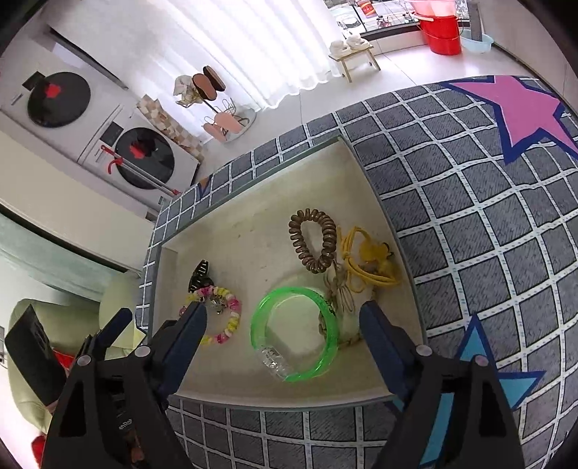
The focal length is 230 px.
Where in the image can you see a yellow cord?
(366, 262)

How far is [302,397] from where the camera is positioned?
0.14 metres

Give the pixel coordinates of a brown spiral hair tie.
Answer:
[329,237]

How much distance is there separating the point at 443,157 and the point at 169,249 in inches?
14.32

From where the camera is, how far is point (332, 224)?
18.1 cm

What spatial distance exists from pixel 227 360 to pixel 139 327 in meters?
0.23

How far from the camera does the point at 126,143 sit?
1.14 meters

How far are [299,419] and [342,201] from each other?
194 mm

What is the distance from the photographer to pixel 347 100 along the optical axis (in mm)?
1165

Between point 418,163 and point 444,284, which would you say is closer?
point 444,284

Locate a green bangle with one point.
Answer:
(258,325)

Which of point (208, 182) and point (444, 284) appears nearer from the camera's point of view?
point (444, 284)

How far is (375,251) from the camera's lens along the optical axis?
0.16m

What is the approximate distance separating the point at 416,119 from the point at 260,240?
0.713ft

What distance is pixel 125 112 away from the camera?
1.14 m

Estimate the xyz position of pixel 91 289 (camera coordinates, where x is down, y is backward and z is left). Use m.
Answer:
(0.234, -0.711, 0.885)

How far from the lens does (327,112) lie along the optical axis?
122.0 centimetres

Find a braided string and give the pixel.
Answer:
(338, 292)

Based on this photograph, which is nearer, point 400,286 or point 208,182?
point 400,286

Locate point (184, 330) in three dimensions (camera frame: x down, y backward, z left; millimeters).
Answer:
(40, -83, 44)

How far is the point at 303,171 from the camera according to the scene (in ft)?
0.73
